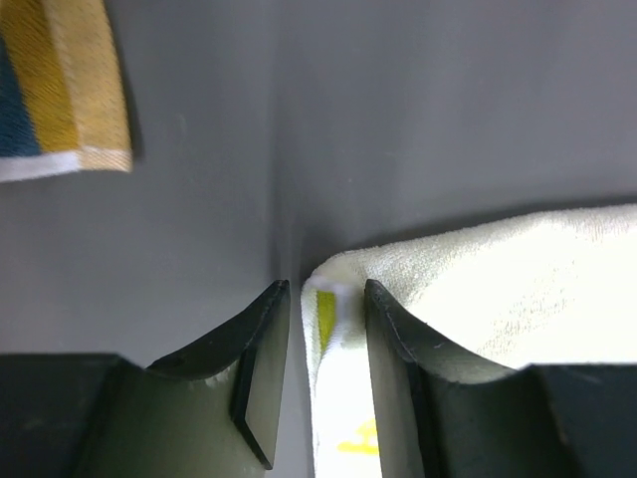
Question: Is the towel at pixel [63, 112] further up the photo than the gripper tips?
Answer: Yes.

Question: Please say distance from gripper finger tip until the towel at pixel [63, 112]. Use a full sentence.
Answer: The distance separating the towel at pixel [63, 112] from the fingertips is 102 mm.

